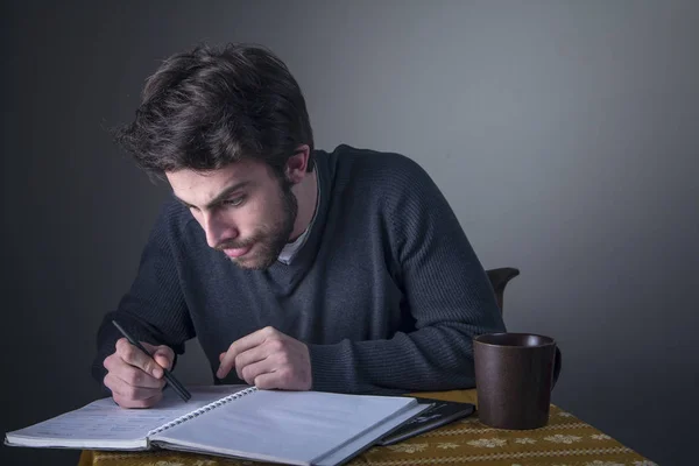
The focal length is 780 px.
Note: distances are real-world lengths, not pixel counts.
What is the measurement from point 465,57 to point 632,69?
1.52ft

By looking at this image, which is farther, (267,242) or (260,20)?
(260,20)

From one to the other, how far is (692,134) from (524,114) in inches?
18.5

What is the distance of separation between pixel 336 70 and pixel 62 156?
2.64 feet

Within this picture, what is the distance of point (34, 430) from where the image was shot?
2.98 feet

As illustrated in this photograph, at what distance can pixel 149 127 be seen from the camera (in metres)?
1.21

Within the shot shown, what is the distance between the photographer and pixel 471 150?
227cm

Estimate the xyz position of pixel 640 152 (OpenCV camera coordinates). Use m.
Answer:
(0.82, -0.23, 2.21)

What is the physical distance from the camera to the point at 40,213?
7.10 ft

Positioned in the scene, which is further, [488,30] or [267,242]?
[488,30]

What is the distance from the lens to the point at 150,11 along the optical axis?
217 cm

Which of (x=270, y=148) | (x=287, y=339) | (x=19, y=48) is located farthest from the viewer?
(x=19, y=48)

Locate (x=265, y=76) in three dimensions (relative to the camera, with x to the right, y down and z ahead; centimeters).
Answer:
(-14, -26, 130)

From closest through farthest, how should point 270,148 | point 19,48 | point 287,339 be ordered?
point 287,339, point 270,148, point 19,48

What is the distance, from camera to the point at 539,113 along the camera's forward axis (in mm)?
2232

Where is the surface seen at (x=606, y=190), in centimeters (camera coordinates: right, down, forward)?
(73, -12, 223)

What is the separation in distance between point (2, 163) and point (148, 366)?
1341 millimetres

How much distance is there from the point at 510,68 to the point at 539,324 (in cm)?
75

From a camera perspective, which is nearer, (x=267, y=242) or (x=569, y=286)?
(x=267, y=242)

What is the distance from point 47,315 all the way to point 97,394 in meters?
0.27

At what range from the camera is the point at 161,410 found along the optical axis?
99 cm

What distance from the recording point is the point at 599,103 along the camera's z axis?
2205 mm

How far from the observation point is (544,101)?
7.30ft
